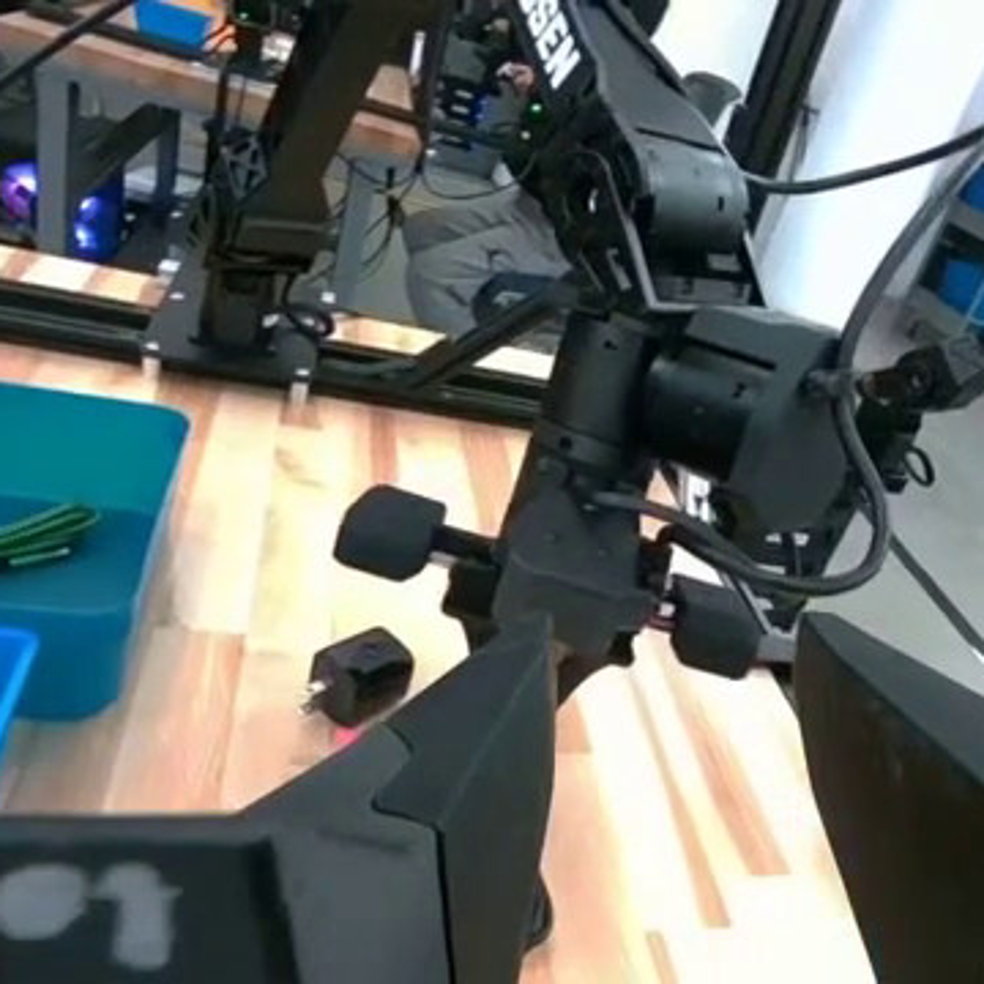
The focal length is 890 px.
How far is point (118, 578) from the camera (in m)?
0.468
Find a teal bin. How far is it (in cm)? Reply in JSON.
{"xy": [6, 449], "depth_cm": 48.2}
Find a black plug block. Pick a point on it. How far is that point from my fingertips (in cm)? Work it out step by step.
Where the fingertips would meet: at (687, 655), depth ≈ 11.0 cm
Black plug block: at (364, 668), depth ≈ 42.2 cm
Forward = object depth − fingertip depth = 42.2 − 11.0 = 31.2 cm
Right of the fingertips ≈ -12.4 cm
Down from the fingertips ≈ 6.1 cm
Total distance = √(forward² + right² + down²) = √(31.2² + (-12.4)² + 6.1²) = 34.1 cm
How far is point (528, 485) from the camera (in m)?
0.359
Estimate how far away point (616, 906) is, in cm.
38.7
